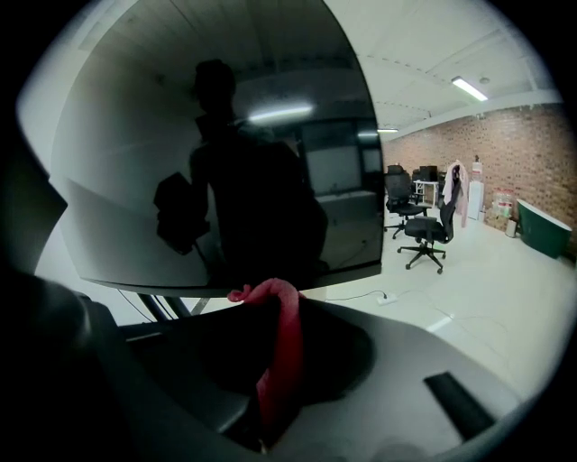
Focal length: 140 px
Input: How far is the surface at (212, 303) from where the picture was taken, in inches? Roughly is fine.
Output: The depth is 50 in.
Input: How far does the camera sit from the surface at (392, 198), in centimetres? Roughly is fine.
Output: Its depth is about 199 cm.
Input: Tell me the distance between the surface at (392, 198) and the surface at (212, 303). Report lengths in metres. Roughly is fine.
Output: My estimate is 3.04 m.
